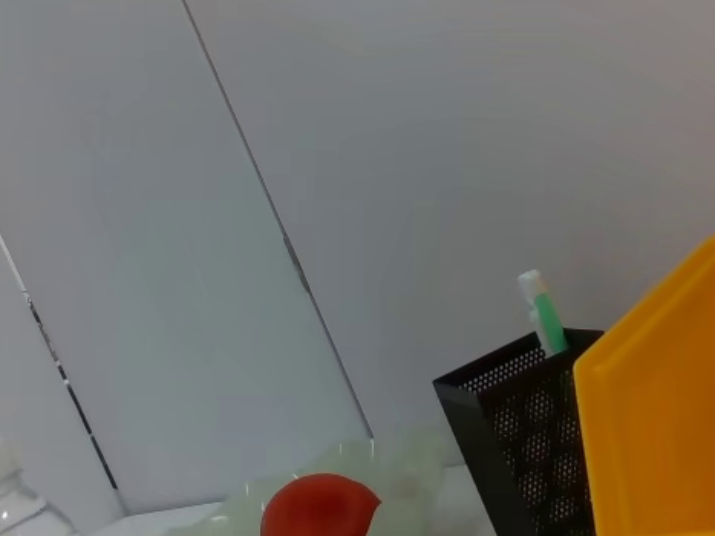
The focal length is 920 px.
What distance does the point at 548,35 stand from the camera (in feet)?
1.800

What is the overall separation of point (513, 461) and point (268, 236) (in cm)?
36.6

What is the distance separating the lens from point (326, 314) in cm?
73.3

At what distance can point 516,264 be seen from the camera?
611mm

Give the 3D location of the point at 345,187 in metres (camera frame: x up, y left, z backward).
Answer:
(0.059, 0.009, -0.680)

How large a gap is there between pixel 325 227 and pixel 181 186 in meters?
0.158

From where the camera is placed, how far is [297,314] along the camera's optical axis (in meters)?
0.754

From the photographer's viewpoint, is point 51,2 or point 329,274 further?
point 51,2

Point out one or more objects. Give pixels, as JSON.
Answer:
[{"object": "black mesh pen holder", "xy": [525, 432]}]

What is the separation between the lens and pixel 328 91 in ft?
2.171

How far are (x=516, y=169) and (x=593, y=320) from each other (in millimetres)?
109

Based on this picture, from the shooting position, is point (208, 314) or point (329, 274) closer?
point (329, 274)

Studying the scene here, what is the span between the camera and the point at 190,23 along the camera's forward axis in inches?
28.58

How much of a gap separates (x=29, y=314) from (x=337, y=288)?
43.3cm

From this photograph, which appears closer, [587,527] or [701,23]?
[587,527]

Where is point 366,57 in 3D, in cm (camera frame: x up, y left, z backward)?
(14.3, -0.6, -63.3)

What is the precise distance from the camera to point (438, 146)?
0.619 m

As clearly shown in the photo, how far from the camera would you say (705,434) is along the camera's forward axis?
0.403 metres
